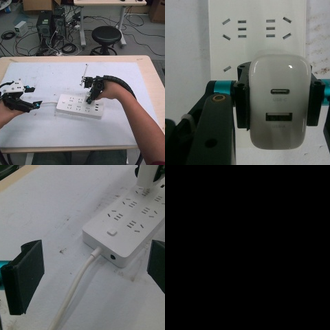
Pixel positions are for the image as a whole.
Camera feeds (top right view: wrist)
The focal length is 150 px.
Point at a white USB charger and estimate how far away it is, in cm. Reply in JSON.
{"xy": [279, 103], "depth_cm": 8.3}
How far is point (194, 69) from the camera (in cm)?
17.2
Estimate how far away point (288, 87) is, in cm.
8.2
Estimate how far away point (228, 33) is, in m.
0.14
